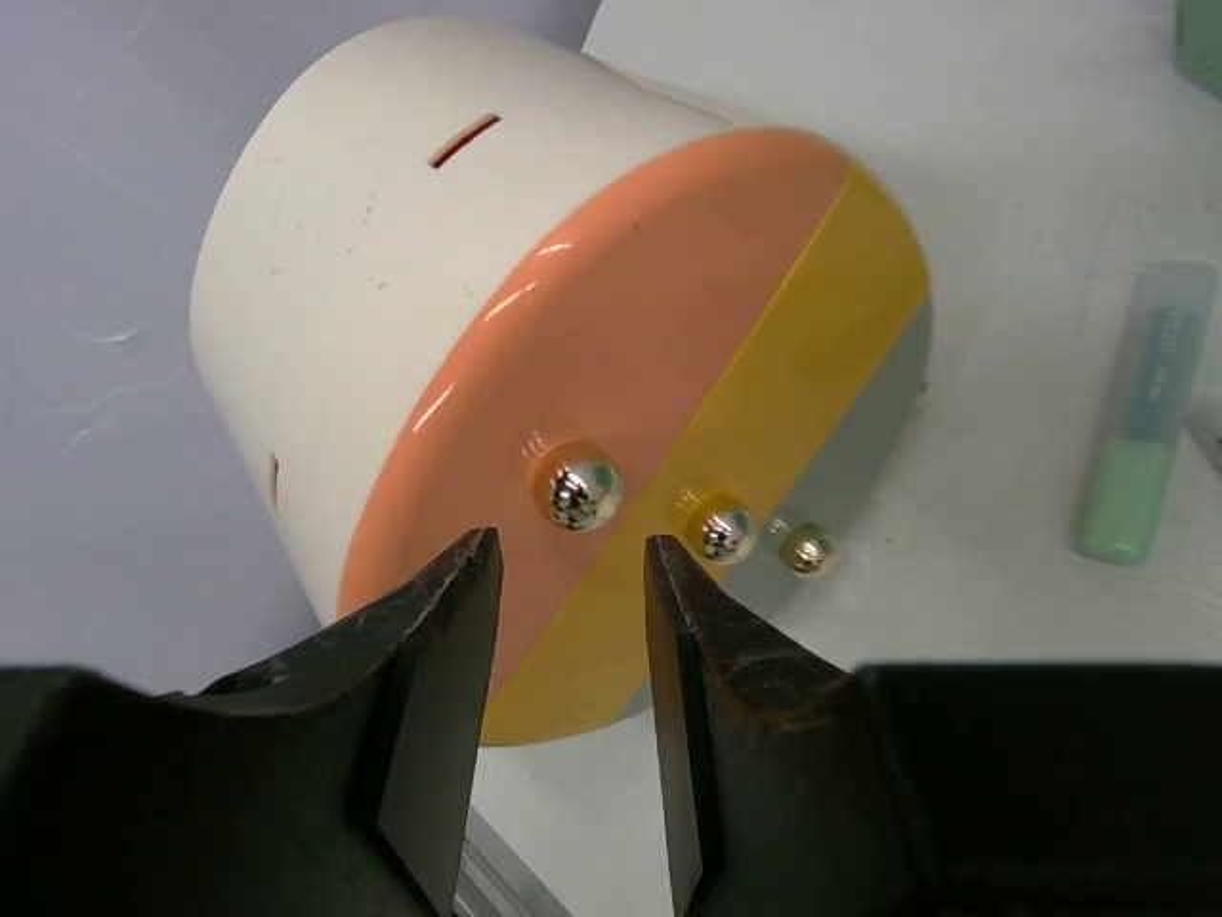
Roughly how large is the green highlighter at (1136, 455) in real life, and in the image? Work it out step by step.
Physical size ≈ 12.1 cm
Edge pixels: (1112, 562), (1182, 263)
Size in pixels = sqrt((1182 - 1112)^2 + (562 - 263)^2) = 307 px
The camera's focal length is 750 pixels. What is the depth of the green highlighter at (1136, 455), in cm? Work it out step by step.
Distance from the camera = focal length * physical size / size in pixels = 750 * 12.1 / 307 = 29.6 cm
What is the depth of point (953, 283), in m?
0.35
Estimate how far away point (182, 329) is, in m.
0.45
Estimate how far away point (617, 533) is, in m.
0.23
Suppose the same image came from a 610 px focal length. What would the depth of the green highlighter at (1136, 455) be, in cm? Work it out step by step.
Distance from the camera = focal length * physical size / size in pixels = 610 * 12.1 / 307 = 24.0 cm
